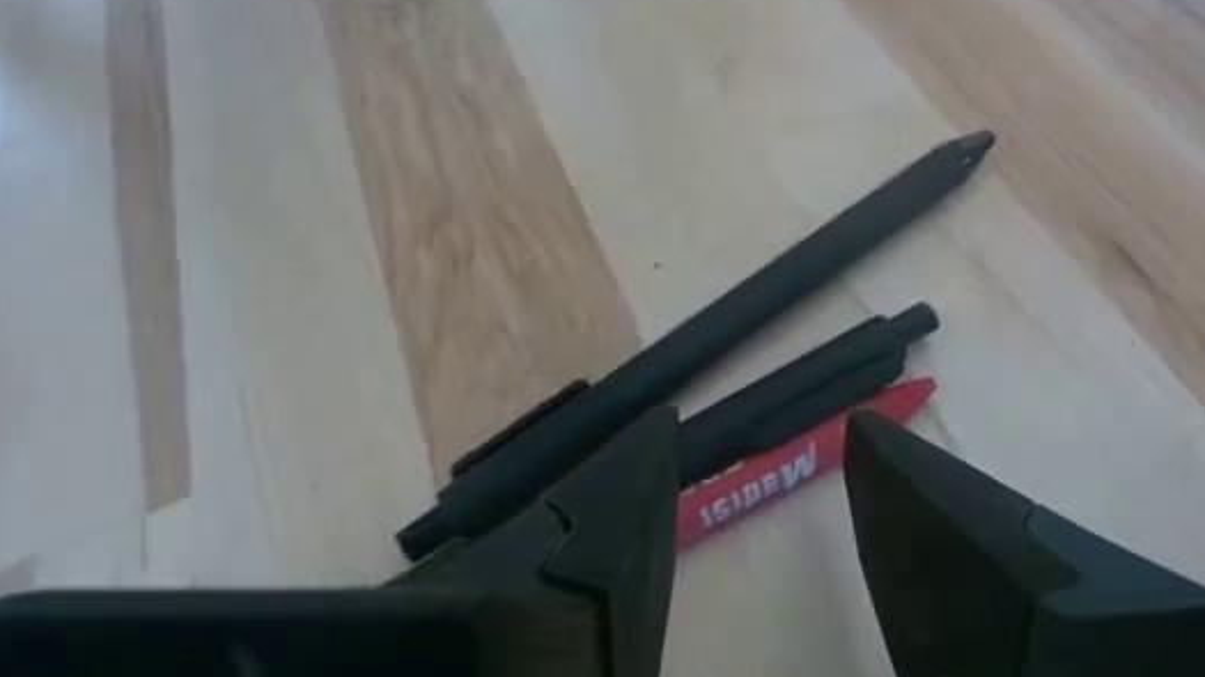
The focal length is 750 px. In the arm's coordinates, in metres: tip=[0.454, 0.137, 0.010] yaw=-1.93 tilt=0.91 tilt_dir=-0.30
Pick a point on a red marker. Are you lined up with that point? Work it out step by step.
Red marker: at (795, 464)
Where the gripper would land, going straight down: (763, 488)
Offset right in the image ≈ 0.006 m
Offset up in the image ≈ 0.004 m
Image right, in the arm's axes = (cos(yaw), sin(yaw)) = (cos(-1.93), sin(-1.93)) = (-0.352, -0.936)
Image up, in the arm's axes = (-sin(yaw), cos(yaw)) = (0.936, -0.352)
Move = offset right × image right + offset up × image up = 0.006 × (-0.352, -0.936) + 0.004 × (0.936, -0.352) = (0.002, -0.007) m
Goal = tip + move = (0.454, 0.137) + (0.002, -0.007) = (0.456, 0.130) m
Distance to move = √(0.002² + (-0.007)²) = 0.007 m
Lined up (within 0.02 m)? 0.007 < 0.02, so yes
